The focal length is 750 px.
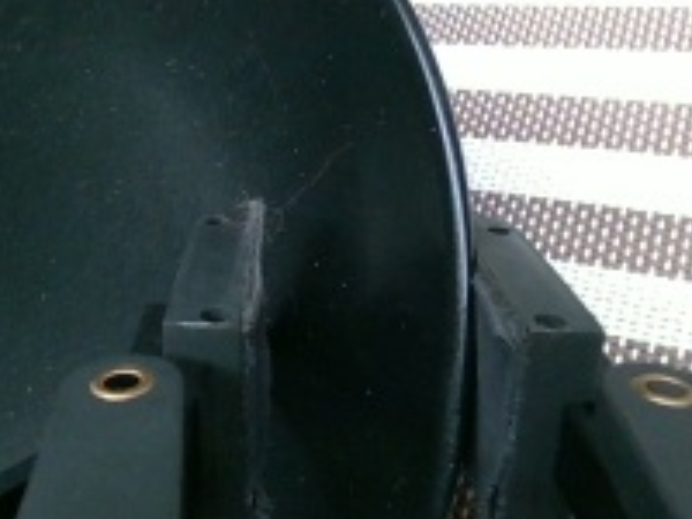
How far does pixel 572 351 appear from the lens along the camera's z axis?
0.073m

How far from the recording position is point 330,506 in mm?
90

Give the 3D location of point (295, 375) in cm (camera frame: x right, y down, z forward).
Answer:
(-0.7, 1.5, 9.9)

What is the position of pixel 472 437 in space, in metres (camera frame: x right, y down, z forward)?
(0.014, 0.020, 0.084)

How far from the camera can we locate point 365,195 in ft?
0.327

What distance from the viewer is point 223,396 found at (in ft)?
0.245

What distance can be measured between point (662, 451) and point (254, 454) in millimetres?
39

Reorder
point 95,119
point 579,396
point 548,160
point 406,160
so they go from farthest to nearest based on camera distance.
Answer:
point 95,119, point 548,160, point 406,160, point 579,396

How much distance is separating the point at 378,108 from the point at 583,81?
58 mm

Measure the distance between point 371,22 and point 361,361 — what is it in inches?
1.78

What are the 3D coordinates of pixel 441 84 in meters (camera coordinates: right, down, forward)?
(0.012, -0.022, 0.094)

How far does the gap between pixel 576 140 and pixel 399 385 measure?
67 mm

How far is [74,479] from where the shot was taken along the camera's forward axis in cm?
5.9

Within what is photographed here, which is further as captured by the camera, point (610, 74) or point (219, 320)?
point (610, 74)

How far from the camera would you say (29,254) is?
0.496ft

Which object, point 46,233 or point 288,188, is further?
point 46,233

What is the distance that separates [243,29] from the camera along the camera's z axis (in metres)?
0.129

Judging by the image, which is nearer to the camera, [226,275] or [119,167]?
[226,275]

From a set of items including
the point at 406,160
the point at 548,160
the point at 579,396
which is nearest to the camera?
the point at 579,396

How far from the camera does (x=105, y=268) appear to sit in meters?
0.139

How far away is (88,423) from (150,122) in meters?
0.092

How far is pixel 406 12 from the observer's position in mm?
98

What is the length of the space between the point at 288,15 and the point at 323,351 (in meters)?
0.055
